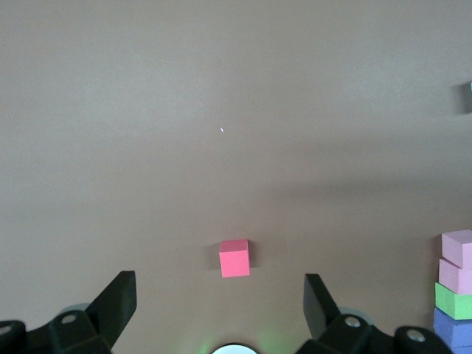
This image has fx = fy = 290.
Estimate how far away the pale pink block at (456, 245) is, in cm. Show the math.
True size ≈ 7.3 cm
Edges: (456, 231), (456, 265)
Size in the image = 265 - 231 = 34 px
Depth = focal length * true size / size in the image = 290 * 7.3 / 34 = 62.3 cm
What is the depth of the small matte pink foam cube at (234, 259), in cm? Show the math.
True size ≈ 7.9 cm
Edges: (233, 239), (235, 275)
Size in the image = sqrt((235 - 233)^2 + (275 - 239)^2) = 36 px
Depth = focal length * true size / size in the image = 290 * 7.9 / 36 = 63.6 cm
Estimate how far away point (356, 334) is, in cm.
9.8
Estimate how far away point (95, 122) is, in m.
0.61
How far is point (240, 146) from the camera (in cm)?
61.4
